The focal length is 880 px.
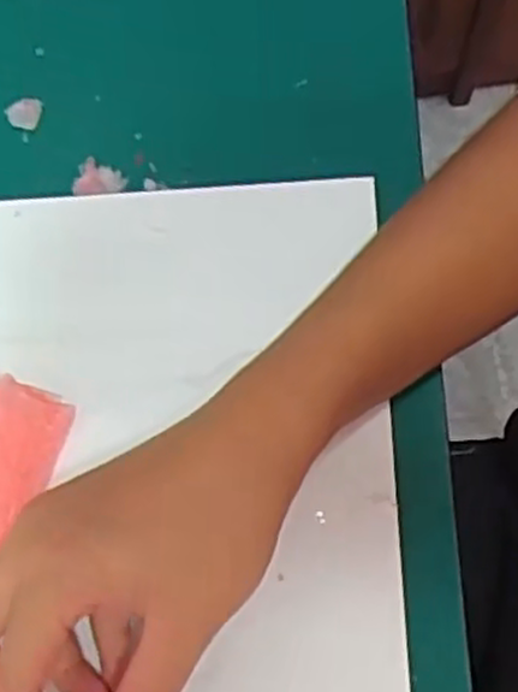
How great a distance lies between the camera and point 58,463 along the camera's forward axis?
0.35 metres

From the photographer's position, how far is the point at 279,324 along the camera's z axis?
379 millimetres

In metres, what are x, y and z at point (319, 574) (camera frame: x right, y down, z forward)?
(0.023, 0.089, 0.333)

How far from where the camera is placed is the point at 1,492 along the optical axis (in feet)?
1.10

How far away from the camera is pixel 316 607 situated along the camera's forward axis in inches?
12.92

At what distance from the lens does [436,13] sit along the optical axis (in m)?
1.15

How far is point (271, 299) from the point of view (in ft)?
1.25

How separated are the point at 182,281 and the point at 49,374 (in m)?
0.07

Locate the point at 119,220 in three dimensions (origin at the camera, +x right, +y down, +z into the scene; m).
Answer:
(-0.061, -0.052, 0.397)

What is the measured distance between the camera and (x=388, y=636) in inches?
12.81

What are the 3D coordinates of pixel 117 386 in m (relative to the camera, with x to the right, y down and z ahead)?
(-0.060, 0.018, 0.369)

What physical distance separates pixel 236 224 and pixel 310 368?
11.1cm

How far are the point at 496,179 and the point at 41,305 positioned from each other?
0.628 feet

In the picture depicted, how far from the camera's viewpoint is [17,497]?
33.9cm

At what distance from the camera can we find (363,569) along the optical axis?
33.5cm
